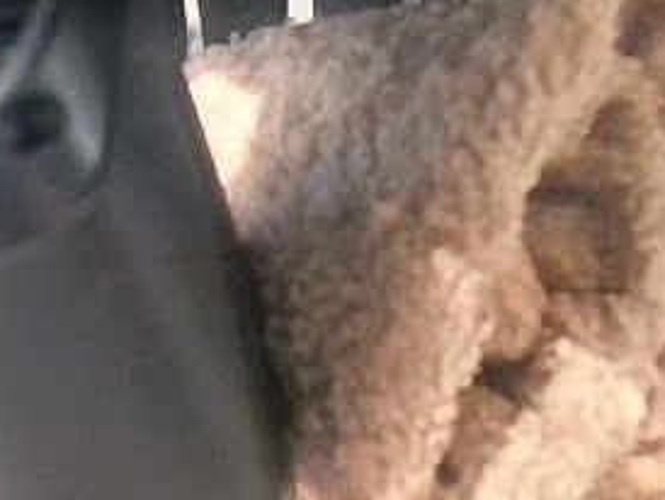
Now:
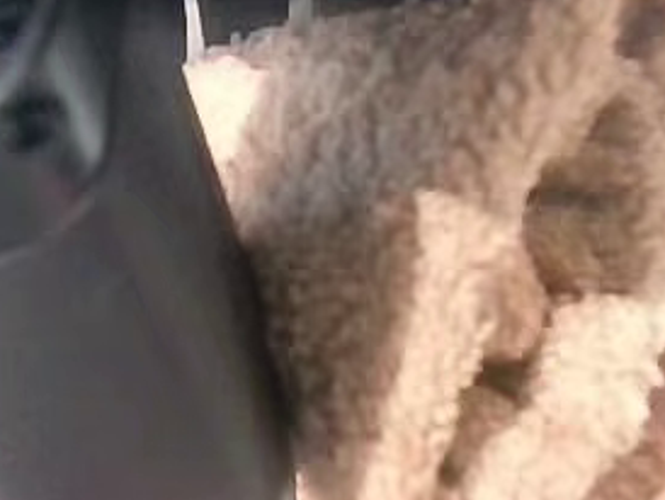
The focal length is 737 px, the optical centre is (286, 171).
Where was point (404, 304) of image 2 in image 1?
moved
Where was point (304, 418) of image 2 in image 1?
moved
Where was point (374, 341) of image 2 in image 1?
moved
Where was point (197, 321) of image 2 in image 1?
on the gripper
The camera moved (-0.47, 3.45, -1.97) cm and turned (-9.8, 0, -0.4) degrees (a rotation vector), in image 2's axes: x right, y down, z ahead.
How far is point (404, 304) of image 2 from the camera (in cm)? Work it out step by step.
Same point in image 1: it moved, so can't triangulate
Depth ~ 6.8 cm
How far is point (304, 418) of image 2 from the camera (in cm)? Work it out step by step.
Same point in image 1: it moved, so can't triangulate
Depth ~ 7.3 cm
